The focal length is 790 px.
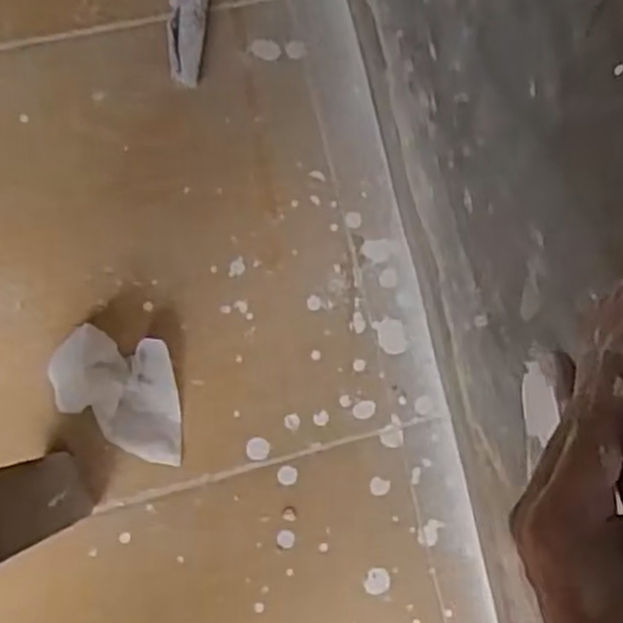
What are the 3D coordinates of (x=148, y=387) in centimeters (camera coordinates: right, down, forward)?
(-14.0, 6.5, 67.7)

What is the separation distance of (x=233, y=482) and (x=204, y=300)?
16.3 centimetres

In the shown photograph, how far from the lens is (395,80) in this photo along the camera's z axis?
25.53 inches

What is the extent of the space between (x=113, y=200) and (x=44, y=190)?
0.187 feet

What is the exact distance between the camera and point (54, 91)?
2.260 ft

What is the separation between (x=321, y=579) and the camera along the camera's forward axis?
2.297 ft

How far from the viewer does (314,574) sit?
70.0 cm

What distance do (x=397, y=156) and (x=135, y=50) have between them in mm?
246

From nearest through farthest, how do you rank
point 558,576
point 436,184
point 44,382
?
point 558,576 → point 436,184 → point 44,382

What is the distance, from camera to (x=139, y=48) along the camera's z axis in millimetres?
700

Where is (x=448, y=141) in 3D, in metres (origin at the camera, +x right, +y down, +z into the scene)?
(0.098, -0.121, 0.568)

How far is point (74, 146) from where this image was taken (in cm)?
68.8

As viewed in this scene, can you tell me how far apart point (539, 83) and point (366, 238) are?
30.8 cm

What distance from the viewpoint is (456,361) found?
668 millimetres

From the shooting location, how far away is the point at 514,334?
53.3 centimetres

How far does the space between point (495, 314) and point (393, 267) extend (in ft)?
0.568

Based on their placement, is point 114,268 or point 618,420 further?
point 114,268

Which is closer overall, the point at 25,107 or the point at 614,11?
the point at 614,11

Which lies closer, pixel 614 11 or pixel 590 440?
pixel 590 440

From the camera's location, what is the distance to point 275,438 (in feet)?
2.310

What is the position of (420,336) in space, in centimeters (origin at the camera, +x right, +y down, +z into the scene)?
(10.0, 2.3, 72.0)

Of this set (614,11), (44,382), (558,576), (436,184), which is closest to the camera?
(558,576)

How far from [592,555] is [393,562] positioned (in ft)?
1.561
